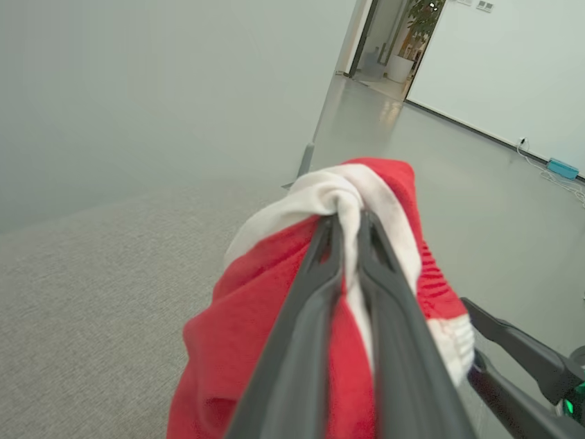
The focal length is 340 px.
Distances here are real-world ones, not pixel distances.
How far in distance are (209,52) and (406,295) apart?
811 mm

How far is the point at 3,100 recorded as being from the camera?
528 mm

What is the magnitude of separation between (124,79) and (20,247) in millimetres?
408

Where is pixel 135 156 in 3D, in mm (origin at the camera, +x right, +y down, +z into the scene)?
(-330, -135, 755)

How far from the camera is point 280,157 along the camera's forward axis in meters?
1.186

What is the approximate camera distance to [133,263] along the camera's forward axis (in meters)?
0.363

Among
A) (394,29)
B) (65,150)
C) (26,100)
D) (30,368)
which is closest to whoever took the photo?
(30,368)

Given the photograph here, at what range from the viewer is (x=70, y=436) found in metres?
0.222

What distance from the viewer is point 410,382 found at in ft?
0.189

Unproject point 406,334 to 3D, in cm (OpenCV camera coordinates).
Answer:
(2.2, 2.2, 6.4)

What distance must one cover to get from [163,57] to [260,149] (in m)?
0.437

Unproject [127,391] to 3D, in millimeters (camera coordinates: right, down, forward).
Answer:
(-114, 120, 254)

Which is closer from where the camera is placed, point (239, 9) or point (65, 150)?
point (65, 150)

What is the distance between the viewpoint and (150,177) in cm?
81.6

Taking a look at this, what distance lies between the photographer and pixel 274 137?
1102mm

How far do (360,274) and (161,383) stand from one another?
242 millimetres

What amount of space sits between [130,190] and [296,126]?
584mm

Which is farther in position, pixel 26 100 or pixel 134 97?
pixel 134 97

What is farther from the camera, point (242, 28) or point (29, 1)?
point (242, 28)

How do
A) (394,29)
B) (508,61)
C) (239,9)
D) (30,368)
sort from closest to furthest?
(30,368), (239,9), (508,61), (394,29)

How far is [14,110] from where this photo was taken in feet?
1.793

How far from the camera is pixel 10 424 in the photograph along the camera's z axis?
22.0 centimetres

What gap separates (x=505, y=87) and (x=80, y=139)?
3.534m
